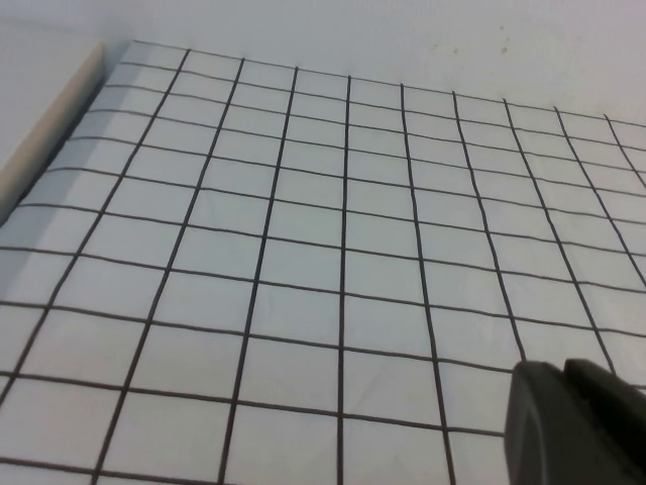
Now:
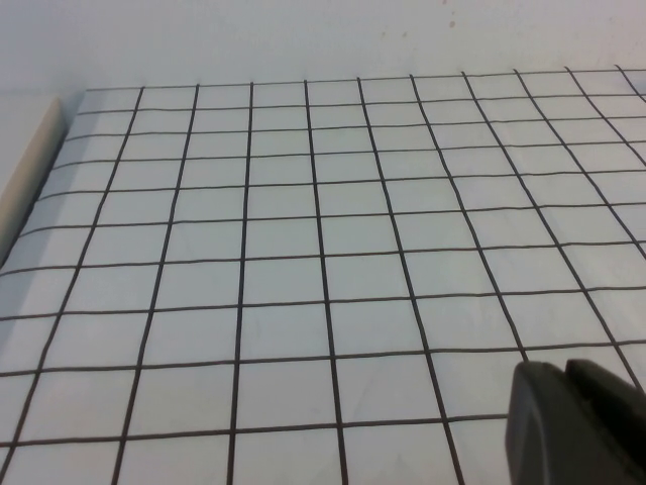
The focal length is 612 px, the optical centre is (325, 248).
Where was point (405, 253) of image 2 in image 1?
[425, 261]
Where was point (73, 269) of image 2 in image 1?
[95, 213]
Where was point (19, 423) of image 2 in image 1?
[22, 355]
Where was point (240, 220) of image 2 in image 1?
[267, 199]
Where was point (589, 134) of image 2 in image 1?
[619, 183]
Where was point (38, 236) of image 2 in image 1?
[65, 175]
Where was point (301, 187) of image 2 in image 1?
[331, 178]
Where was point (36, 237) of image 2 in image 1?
[63, 176]
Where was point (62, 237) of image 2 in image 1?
[88, 181]
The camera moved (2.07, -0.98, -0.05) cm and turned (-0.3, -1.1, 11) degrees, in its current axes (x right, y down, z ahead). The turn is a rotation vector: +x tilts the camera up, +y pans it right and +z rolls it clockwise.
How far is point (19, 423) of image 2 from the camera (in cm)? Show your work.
Match in image 1: (22, 355)
Lens distortion: small
Without the rotation = (22, 355) rotated by (0.3, 1.1, -11) degrees = (62, 405)
Parallax in x = 62 − 19 = 43 px
Pixels from centre = 62 − 325 = -263 px
Depth = (focal length × move right − pixels from centre × move ahead) ÷ parallax = (612 × 2.07 − (-263) × (-0.05)) ÷ 43 = (1266.84 − 13.15) ÷ 43 = 1253.69 ÷ 43 = 29.2 cm
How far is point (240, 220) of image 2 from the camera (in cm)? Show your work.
Match in image 1: (267, 199)
Lens distortion: small
Without the rotation = (267, 199) rotated by (0.3, 1.1, -11) degrees = (270, 207)
Parallax in x = 270 − 240 = 30 px
Pixels from centre = 270 − 325 = -55 px
Depth = (focal length × move right − pixels from centre × move ahead) ÷ parallax = (612 × 2.07 − (-55) × (-0.05)) ÷ 30 = (1266.84 − 2.75) ÷ 30 = 1264.09 ÷ 30 = 42.1 cm
